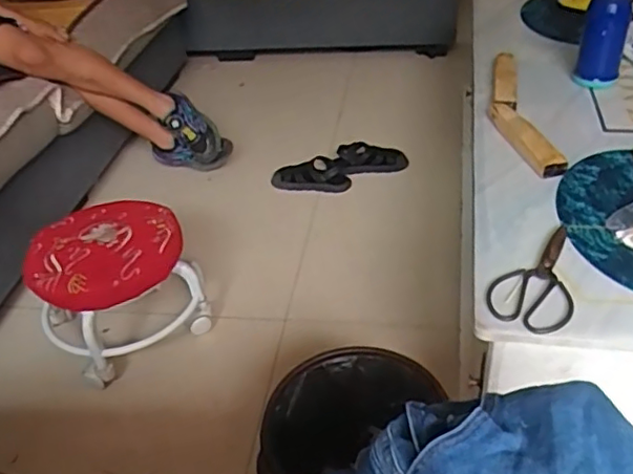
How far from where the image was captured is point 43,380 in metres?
1.235

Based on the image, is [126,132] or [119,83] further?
[126,132]

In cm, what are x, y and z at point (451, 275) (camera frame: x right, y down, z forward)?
(27.9, 7.9, 124.6)

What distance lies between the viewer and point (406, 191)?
160.3 cm

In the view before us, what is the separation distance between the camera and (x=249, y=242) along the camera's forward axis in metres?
1.539

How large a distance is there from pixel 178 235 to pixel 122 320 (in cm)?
28.2

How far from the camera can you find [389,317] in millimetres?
1225

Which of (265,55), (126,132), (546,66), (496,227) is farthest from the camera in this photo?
(265,55)

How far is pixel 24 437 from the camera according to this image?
119.6 centimetres

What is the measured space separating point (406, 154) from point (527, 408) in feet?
4.514

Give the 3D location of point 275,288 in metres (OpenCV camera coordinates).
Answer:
(-0.092, 0.117, 1.381)

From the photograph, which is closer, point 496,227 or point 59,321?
point 496,227

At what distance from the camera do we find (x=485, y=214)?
900 mm

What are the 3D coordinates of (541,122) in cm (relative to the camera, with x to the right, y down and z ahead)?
(41.5, -21.2, 111.2)

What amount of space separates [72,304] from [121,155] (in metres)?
0.789

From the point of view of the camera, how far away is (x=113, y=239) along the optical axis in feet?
3.857

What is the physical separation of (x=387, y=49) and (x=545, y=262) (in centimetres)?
173.3

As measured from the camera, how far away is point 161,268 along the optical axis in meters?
1.134

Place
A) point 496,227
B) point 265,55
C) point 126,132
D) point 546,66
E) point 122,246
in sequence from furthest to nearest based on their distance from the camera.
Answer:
point 265,55 → point 126,132 → point 546,66 → point 122,246 → point 496,227

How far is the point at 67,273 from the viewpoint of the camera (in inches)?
43.56

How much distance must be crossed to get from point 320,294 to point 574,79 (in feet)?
2.239

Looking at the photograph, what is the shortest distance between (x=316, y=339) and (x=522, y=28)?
0.855 meters

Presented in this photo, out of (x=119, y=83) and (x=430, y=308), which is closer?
(x=430, y=308)
